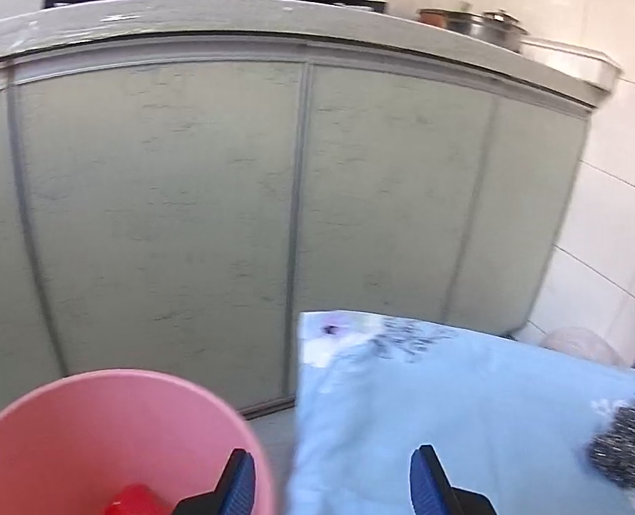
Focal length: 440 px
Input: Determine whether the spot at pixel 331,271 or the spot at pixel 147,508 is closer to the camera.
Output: spot at pixel 147,508
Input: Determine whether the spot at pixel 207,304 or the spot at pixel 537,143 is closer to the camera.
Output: spot at pixel 207,304
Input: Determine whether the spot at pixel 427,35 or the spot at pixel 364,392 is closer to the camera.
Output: spot at pixel 364,392
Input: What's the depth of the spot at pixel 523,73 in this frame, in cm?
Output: 75.3
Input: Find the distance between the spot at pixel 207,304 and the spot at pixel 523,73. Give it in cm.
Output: 73.0
